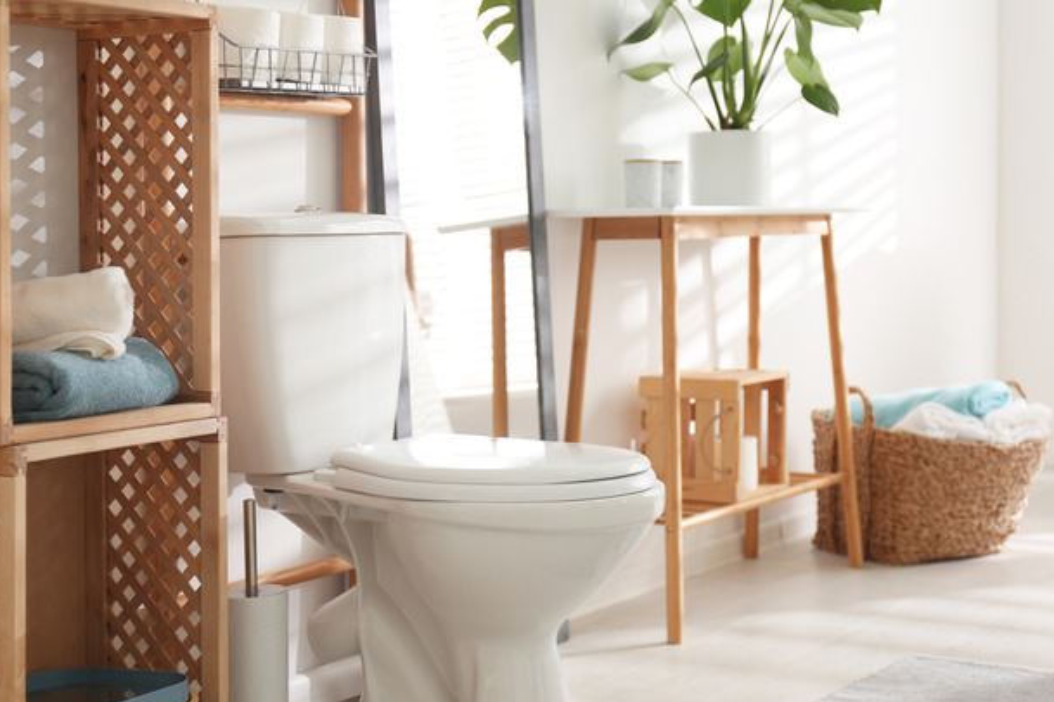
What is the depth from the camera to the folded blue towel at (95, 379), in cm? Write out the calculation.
Edges: (12, 388), (174, 368)
Actual span across the line of sight ~ 18.7 cm
Span in the image = sqrt((174 - 12)**2 + (388 - 368)**2) = 163 px
Focal length ~ 1520 px
Depth = focal length * actual span / span in the image = 1520 * 18.7 / 163 = 174.4 cm
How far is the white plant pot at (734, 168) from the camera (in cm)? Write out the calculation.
Edges: (688, 168), (769, 168)
Actual span across the line of sight ~ 16.8 cm
Span in the image = 769 - 688 = 81 px
Depth = focal length * actual span / span in the image = 1520 * 16.8 / 81 = 315.3 cm
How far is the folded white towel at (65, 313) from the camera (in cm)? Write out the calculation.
Edges: (11, 310), (134, 310)
Actual span across the line of sight ~ 14.8 cm
Span in the image = 134 - 11 = 123 px
Depth = focal length * actual span / span in the image = 1520 * 14.8 / 123 = 182.9 cm
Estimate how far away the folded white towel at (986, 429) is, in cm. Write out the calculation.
Edges: (893, 427), (1052, 420)
Actual span across the line of sight ~ 36.5 cm
Span in the image = sqrt((1052 - 893)**2 + (427 - 420)**2) = 159 px
Depth = focal length * actual span / span in the image = 1520 * 36.5 / 159 = 348.9 cm
